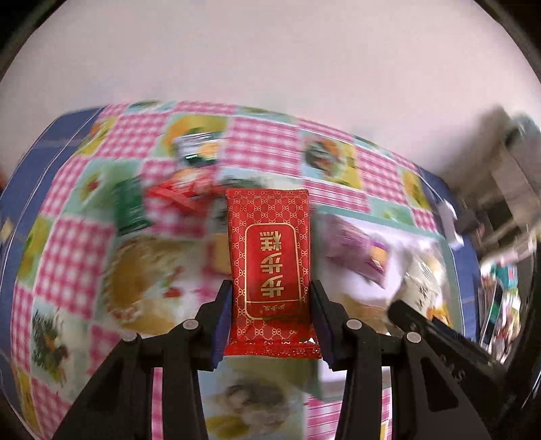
> Scanning the photo from right to left, which object comes up first: the red patterned packet located at x=267, y=222 or the green snack packet located at x=130, y=217?
the red patterned packet
> If the green snack packet located at x=130, y=217 slides right in the image, does the sideways gap between it and the red patterned packet located at x=267, y=222 get smaller?
yes
> Suppose a cable pulls the red patterned packet located at x=267, y=222 and the green snack packet located at x=130, y=217 toward the lens at the same speed. Does the red patterned packet located at x=267, y=222 arrive first?
yes
> If they were matching objects, which would take up fewer pixels in this wrist-camera shot, the green snack packet located at x=130, y=217 or the red patterned packet located at x=267, y=222?
the green snack packet
